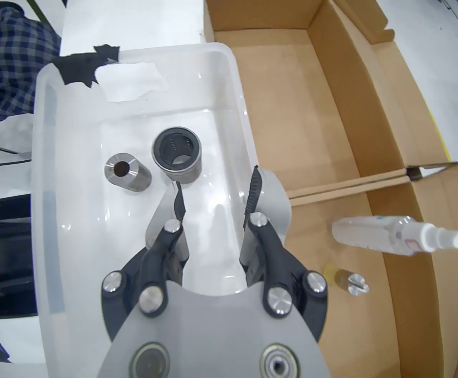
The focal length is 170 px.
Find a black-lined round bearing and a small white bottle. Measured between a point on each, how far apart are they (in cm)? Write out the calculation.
Black-lined round bearing: at (177, 154), depth ~ 22.3 cm
Small white bottle: at (379, 234), depth ~ 17.0 cm
Gap across the image ~ 24.3 cm
Depth gap = 22.3 - 17.0 = 5.3 cm
Total distance = sqrt(gap across the image**2 + depth gap**2) = sqrt(24.3**2 + 5.3**2) = 24.9 cm
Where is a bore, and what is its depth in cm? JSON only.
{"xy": [125, 170], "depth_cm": 19.9}
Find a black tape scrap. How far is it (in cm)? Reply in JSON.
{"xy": [84, 66], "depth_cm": 16.5}
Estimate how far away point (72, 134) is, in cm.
21.9
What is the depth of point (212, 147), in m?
0.26
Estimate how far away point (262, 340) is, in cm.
4.8
